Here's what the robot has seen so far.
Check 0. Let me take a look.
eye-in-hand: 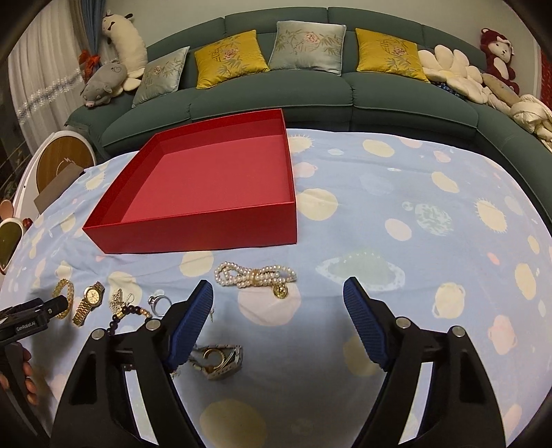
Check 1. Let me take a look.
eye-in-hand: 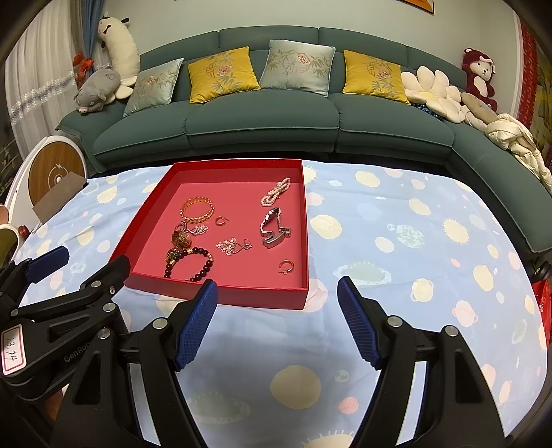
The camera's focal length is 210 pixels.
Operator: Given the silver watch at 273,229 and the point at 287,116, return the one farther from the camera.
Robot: the point at 287,116
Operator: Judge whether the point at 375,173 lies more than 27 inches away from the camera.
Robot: no
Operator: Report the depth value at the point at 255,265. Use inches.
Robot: 10.1 inches
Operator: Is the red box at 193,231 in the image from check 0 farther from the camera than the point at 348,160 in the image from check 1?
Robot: no
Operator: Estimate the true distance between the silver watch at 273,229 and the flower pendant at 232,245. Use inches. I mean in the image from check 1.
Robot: 2.5 inches
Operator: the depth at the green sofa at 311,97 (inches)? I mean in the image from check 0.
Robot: 28.3 inches
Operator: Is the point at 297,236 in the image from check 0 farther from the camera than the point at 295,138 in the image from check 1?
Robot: no
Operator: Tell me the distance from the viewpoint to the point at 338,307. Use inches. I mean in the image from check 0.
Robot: 5.6 inches
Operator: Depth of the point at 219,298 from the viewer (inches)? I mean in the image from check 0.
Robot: 6.3 inches
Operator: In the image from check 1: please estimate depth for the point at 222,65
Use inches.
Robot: 39.2 inches
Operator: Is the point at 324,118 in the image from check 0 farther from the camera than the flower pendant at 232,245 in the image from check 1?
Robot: yes
